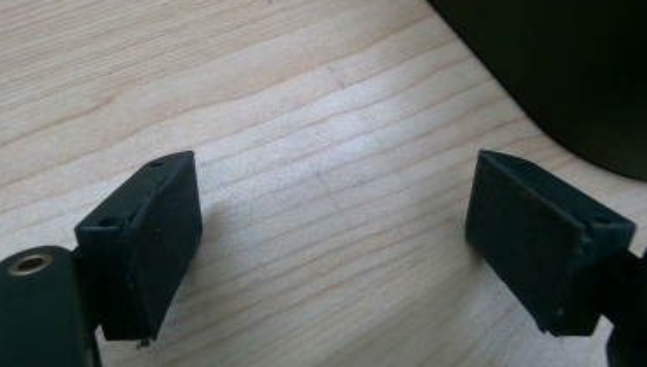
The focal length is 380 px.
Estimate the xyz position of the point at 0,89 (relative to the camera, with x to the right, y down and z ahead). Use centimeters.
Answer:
(-10.5, -3.1, 11.8)

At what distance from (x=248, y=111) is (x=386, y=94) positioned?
45mm

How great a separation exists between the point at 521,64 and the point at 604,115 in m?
0.027

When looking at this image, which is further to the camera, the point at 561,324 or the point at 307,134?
the point at 307,134

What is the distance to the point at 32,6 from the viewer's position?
134 mm

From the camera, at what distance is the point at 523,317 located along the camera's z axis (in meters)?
0.095

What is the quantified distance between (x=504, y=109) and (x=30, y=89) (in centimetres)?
15.4

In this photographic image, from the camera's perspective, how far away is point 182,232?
0.081 metres

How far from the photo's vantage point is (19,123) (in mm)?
113

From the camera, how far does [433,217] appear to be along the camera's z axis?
106 millimetres

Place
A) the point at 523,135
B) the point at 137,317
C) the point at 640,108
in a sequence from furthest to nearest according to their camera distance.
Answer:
the point at 523,135 > the point at 640,108 > the point at 137,317

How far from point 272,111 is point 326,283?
56 millimetres

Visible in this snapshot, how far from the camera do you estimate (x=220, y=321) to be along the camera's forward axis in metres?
0.091

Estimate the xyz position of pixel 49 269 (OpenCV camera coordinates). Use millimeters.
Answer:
(-45, 14, 59)

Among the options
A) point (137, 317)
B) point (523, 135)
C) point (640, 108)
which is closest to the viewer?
point (137, 317)

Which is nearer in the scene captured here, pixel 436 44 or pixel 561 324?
pixel 561 324

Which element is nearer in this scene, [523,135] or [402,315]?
[402,315]

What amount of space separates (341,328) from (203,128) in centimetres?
7.1

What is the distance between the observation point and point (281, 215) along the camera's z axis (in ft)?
0.341

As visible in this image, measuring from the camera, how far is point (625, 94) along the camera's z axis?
93 millimetres

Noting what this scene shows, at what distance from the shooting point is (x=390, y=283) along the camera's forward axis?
97 mm

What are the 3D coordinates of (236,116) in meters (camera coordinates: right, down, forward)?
(-0.027, -0.021, 0.117)
